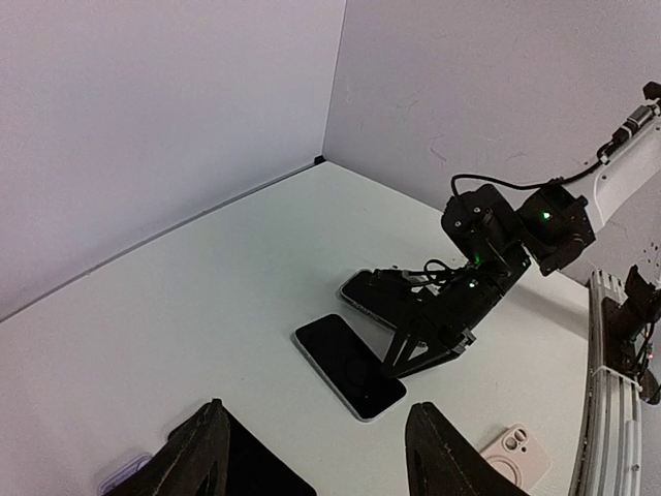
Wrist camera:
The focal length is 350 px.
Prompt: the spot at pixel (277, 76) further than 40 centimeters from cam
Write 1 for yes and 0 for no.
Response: 1

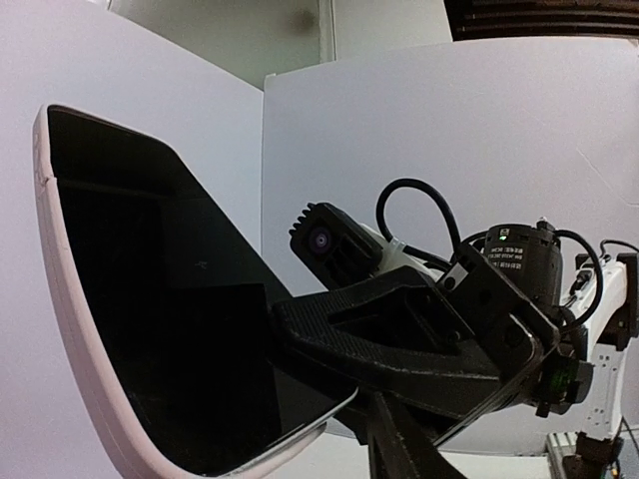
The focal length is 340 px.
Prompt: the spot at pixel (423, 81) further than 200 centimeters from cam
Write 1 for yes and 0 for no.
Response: 0

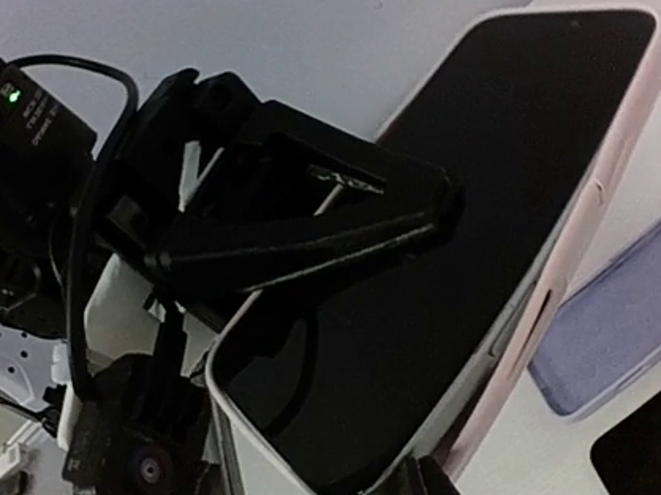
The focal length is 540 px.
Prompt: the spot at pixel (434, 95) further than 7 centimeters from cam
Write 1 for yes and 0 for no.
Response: 1

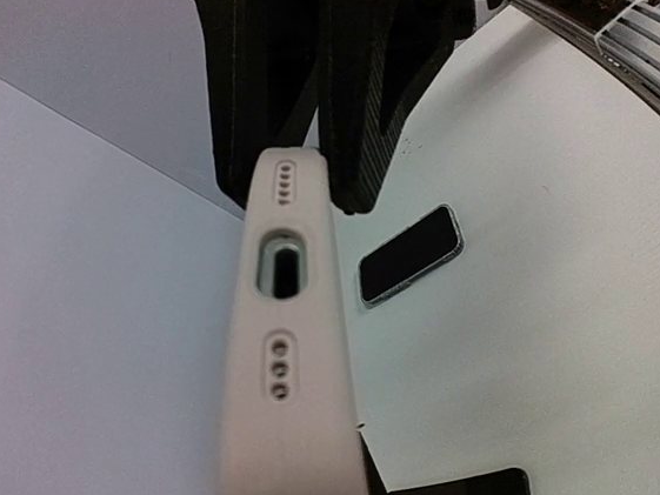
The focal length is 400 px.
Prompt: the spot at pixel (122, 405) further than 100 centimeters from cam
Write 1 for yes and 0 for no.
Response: 0

